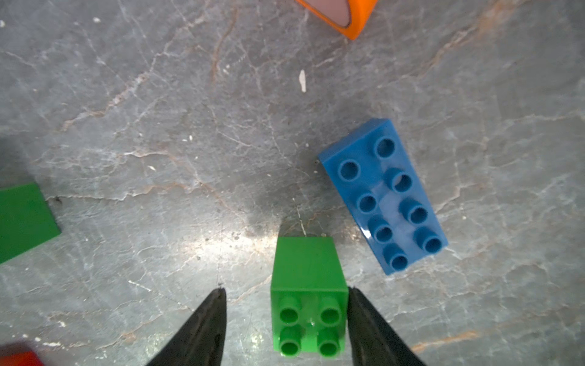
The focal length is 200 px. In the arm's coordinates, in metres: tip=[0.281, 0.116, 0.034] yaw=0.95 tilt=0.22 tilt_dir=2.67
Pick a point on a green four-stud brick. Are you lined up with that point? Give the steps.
Green four-stud brick: at (309, 285)
Spot straight below the gripper: (288, 299)
Offset right in the image ≈ 0.008 m
Offset up in the image ≈ 0.012 m
Image right, in the arm's axes = (cos(yaw), sin(yaw)) = (cos(0.95), sin(0.95)) = (0.582, 0.813)
Image up, in the arm's axes = (-sin(yaw), cos(yaw)) = (-0.813, 0.582)
Move = offset right × image right + offset up × image up = 0.008 × (0.582, 0.813) + 0.012 × (-0.813, 0.582) = (-0.005, 0.013) m
Goal = tip + move = (0.281, 0.116) + (-0.005, 0.013) = (0.276, 0.129) m
Distance to move = √((-0.005)² + 0.013²) = 0.014 m
Lined up (within 0.02 m)? 0.014 < 0.02, so yes
